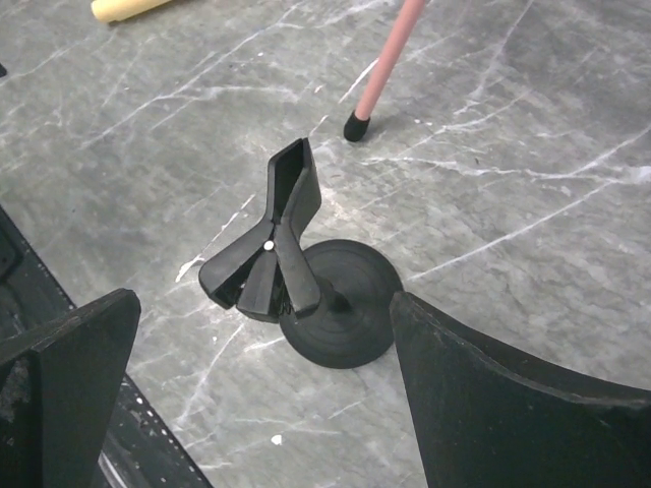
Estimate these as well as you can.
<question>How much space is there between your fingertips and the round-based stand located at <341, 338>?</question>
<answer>Approx. 22.9 centimetres</answer>
